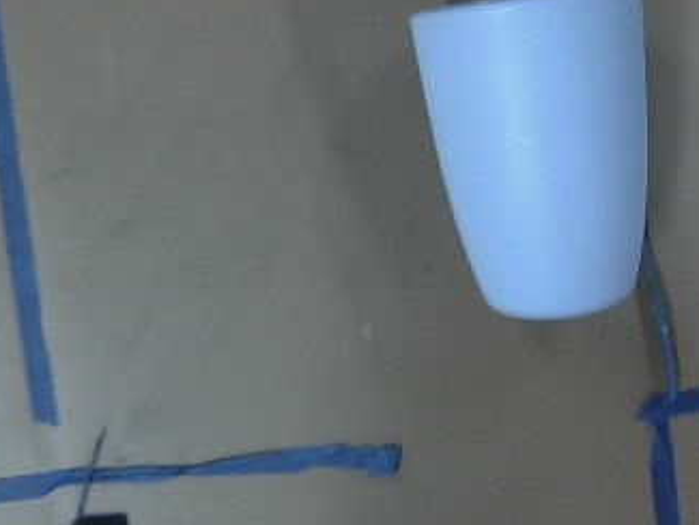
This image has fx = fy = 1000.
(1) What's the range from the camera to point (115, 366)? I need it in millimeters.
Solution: Around 396 mm
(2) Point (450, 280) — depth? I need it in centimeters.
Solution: Around 39.2 cm
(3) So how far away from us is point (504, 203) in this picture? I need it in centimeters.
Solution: Around 32.7 cm
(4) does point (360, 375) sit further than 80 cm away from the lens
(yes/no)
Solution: No
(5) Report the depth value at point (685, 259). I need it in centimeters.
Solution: Around 39.1 cm
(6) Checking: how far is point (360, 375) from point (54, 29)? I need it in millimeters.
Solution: Around 178 mm
